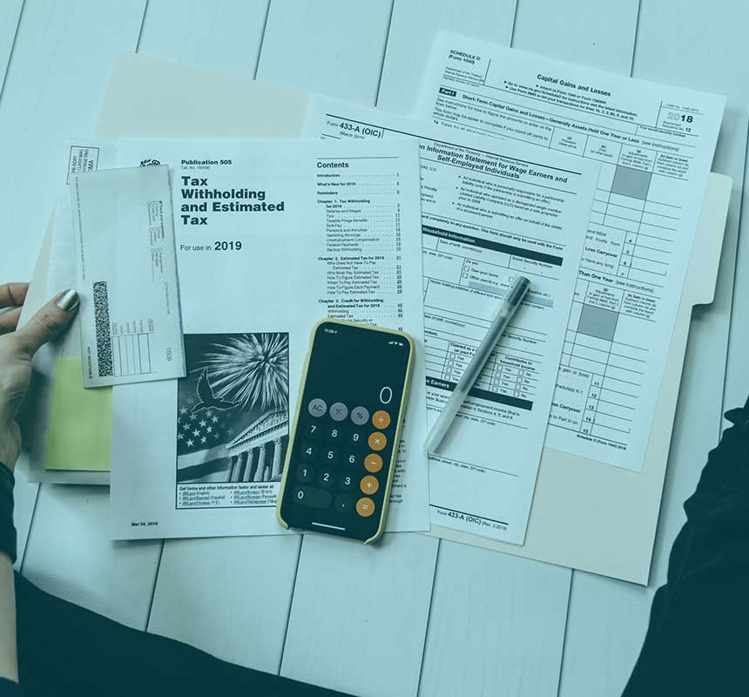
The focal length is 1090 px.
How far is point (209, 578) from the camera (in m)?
0.745
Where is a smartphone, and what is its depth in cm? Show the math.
Position in the image: (346, 430)
Edges: (327, 533), (365, 324)
Span in the image = √((365 - 327)² + (533 - 324)²) = 212 px
True span ≈ 14.6 cm
Depth = focal length × true span / span in the image = 1090 × 14.6 / 212 = 75.1 cm
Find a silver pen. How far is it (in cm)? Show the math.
Position in the image: (477, 362)
Edges: (427, 450), (524, 276)
Span in the image = √((524 - 427)² + (450 - 276)²) = 199 px
True span ≈ 13.9 cm
Depth = focal length × true span / span in the image = 1090 × 13.9 / 199 = 76.1 cm
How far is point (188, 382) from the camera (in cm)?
75.4
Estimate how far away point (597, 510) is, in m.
0.750
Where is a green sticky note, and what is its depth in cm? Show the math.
Position in the image: (78, 422)
Edges: (71, 358), (84, 470)
Span in the image = √((84 - 71)² + (470 - 358)²) = 113 px
True span ≈ 7.7 cm
Depth = focal length × true span / span in the image = 1090 × 7.7 / 113 = 74.3 cm
